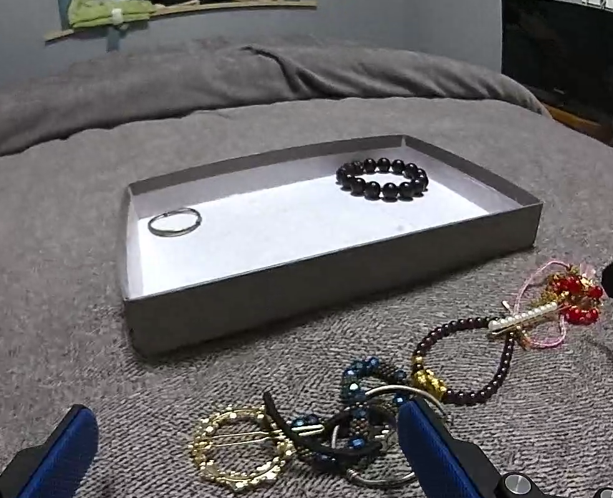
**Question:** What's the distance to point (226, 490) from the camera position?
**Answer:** 11.3 cm.

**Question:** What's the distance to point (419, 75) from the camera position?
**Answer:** 82.3 cm.

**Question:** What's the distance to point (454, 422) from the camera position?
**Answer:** 14.0 cm.

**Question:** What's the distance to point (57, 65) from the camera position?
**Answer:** 166.9 cm.

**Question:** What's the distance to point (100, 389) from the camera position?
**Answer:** 15.5 cm.

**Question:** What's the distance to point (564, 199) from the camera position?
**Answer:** 34.7 cm.

